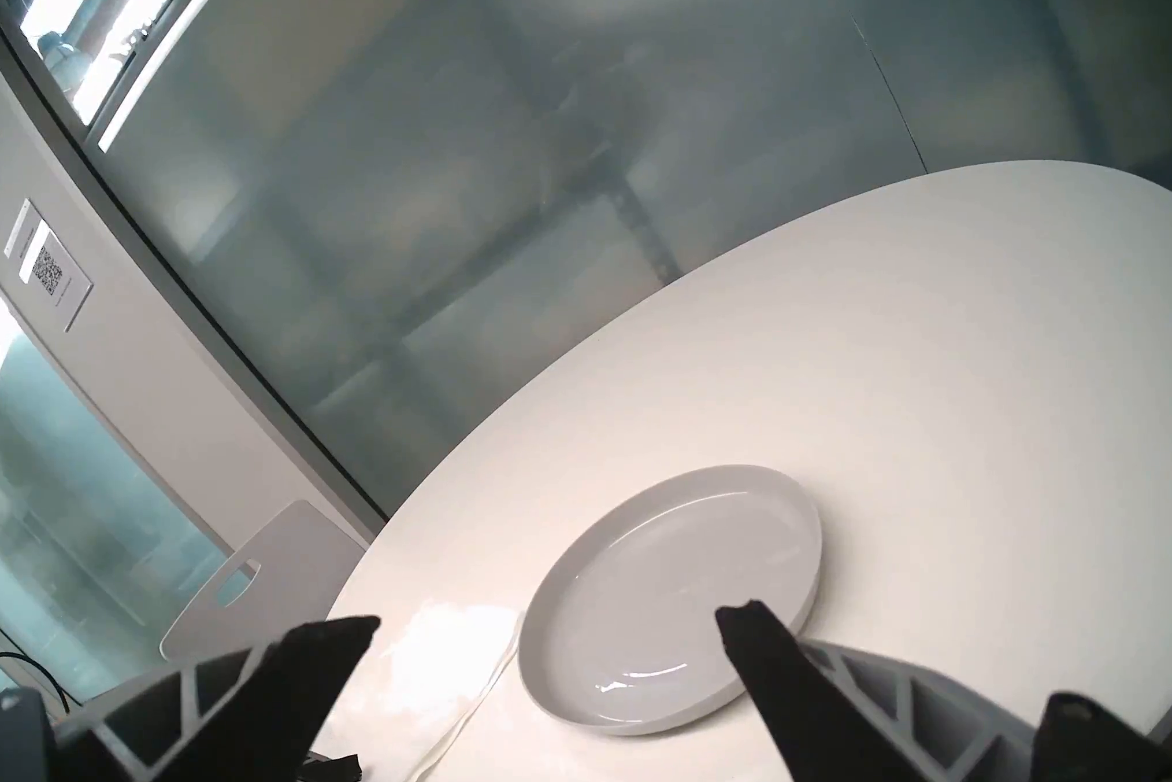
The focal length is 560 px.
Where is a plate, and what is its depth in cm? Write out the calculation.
Position in the image: (671, 596)
Edge pixels: (565, 721), (785, 476)
Apparent size = sqrt((785 - 565)^2 + (721 - 476)^2) = 329 px
Physical size: about 18.0 cm
Distance from the camera = focal length * physical size / apparent size = 560 * 18.0 / 329 = 30.6 cm
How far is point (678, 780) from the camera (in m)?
0.223
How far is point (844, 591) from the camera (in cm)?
24.6
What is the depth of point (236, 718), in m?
0.073
